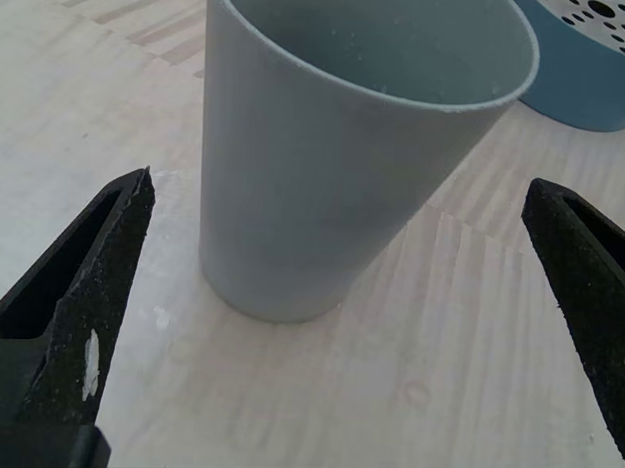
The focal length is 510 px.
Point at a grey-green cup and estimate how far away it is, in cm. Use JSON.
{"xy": [375, 57], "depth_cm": 16.1}
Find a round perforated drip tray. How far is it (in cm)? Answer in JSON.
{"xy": [601, 2], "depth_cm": 31.1}
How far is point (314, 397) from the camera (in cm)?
16.9
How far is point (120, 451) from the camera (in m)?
0.146
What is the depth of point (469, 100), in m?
0.139
